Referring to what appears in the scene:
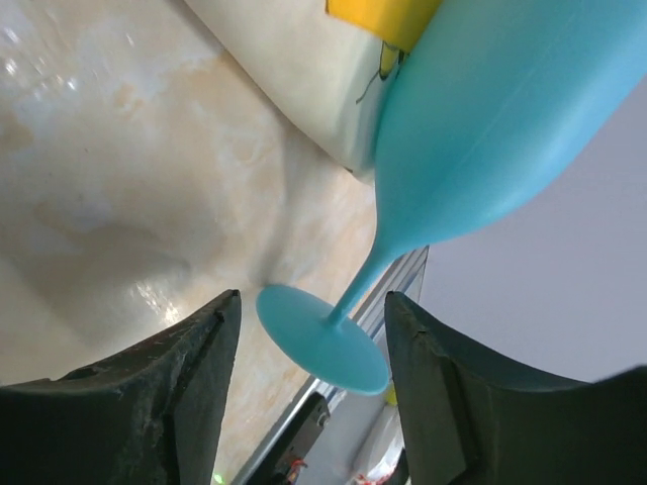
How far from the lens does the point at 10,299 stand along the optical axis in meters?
0.099

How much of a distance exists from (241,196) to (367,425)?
1.855ft

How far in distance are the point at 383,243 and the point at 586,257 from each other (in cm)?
27.1

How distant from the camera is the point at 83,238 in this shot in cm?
10.9

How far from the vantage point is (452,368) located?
8.1 cm

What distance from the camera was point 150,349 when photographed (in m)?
0.090

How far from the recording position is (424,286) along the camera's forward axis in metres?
0.520

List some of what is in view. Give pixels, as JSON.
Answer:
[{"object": "blue glass", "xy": [475, 132]}]

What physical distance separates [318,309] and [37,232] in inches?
5.32

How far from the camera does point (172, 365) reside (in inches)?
3.21

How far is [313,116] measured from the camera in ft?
0.462

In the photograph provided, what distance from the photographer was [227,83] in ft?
0.421

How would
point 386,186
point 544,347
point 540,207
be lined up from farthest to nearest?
point 544,347 → point 540,207 → point 386,186

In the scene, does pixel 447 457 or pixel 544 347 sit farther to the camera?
pixel 544 347

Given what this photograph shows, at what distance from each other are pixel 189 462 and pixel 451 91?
0.444 ft

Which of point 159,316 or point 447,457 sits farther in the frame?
point 159,316

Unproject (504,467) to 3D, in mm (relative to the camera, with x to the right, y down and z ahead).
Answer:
(29, 35, 62)

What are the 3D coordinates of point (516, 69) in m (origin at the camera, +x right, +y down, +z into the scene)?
(0.060, -0.055, 0.121)
